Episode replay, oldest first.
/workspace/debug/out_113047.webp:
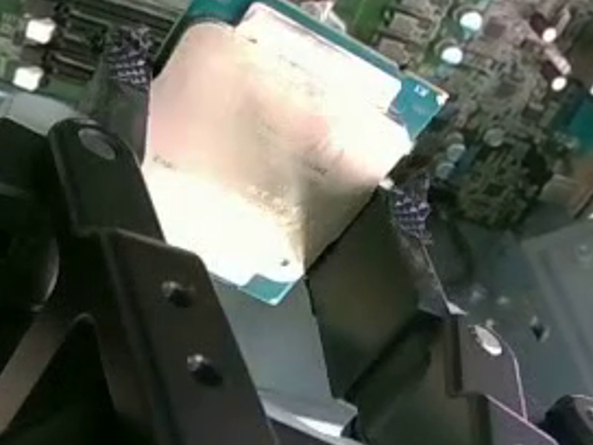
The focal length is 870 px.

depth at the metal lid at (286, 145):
14.4 cm
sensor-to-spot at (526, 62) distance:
35.1 cm
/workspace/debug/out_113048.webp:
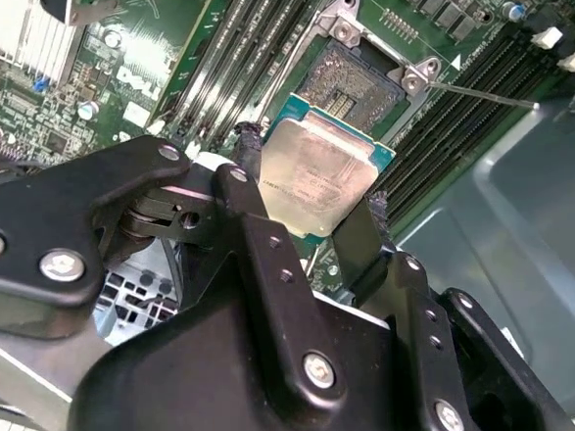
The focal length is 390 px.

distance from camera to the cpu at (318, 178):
14.4 cm
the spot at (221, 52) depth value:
20.1 cm
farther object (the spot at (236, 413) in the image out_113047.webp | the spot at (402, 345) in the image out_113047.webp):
The spot at (402, 345) in the image out_113047.webp
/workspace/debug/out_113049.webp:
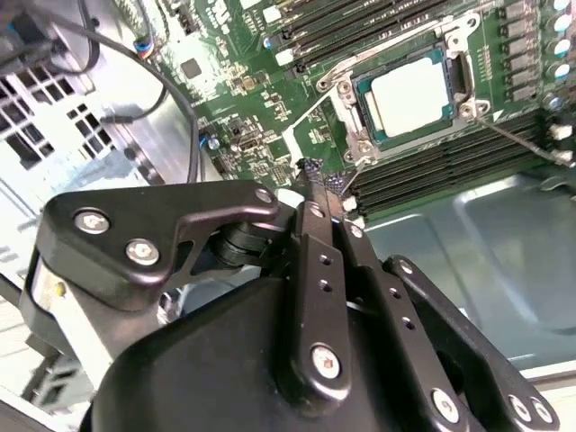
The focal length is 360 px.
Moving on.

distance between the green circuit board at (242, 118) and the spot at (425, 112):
12.3 cm
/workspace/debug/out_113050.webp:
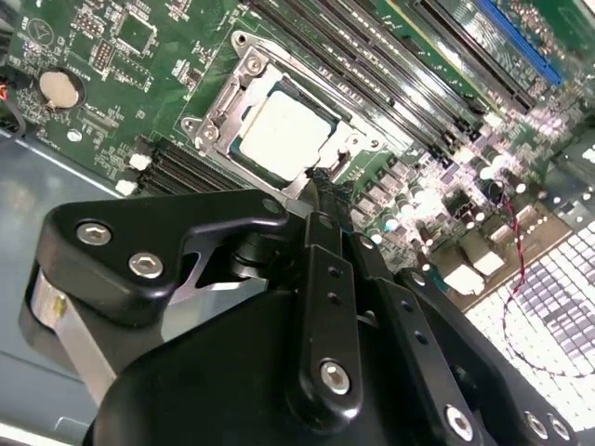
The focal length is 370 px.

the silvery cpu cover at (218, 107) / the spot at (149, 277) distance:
15.2 cm
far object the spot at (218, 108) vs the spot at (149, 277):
The spot at (218, 108)
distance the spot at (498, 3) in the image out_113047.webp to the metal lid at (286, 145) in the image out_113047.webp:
21.6 cm
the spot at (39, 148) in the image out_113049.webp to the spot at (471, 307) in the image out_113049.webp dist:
26.4 cm
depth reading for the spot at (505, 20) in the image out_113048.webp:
19.4 cm
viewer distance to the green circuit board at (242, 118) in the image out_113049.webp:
24.9 cm
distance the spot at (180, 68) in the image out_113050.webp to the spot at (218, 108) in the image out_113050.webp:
2.8 cm
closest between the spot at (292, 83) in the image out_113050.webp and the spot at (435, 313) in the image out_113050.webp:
The spot at (435, 313) in the image out_113050.webp
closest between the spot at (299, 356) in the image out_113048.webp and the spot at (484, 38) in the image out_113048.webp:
The spot at (299, 356) in the image out_113048.webp
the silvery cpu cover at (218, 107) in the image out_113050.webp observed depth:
20.2 cm
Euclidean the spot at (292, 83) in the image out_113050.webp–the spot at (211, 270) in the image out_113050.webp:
12.8 cm
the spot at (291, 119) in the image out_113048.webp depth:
13.4 cm
